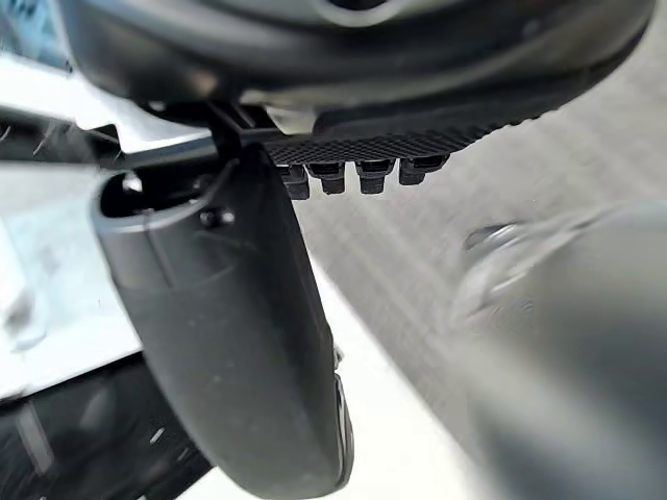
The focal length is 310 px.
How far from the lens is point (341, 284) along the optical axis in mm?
651

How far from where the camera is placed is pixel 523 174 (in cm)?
49.6

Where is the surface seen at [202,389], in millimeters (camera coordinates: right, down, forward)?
(-29, 28, 67)

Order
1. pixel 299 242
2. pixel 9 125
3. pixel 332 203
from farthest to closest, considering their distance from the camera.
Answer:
1. pixel 332 203
2. pixel 9 125
3. pixel 299 242

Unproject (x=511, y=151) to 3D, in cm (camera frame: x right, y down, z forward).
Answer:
(27.1, -16.4, 50.1)

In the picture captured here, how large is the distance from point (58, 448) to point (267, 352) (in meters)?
0.328

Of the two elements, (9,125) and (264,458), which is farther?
(9,125)

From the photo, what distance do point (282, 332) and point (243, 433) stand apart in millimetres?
29

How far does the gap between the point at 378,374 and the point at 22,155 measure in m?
0.588

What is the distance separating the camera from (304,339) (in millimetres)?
72

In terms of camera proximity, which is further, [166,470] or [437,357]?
[437,357]

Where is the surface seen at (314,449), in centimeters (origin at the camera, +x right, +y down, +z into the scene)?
(-0.7, 5.0, 8.1)

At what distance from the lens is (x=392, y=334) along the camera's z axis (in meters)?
0.610

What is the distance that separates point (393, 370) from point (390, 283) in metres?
0.169

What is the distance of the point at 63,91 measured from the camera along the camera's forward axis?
12.3 centimetres

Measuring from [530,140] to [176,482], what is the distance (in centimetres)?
62.7

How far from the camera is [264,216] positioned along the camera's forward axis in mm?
63

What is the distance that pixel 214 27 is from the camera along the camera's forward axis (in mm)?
40

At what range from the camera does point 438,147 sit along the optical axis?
0.073 metres

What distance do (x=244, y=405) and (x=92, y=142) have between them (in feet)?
0.428

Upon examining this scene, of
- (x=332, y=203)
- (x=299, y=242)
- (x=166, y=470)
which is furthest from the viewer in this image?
(x=332, y=203)

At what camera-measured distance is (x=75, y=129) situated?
128 mm

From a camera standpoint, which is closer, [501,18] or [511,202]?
[501,18]
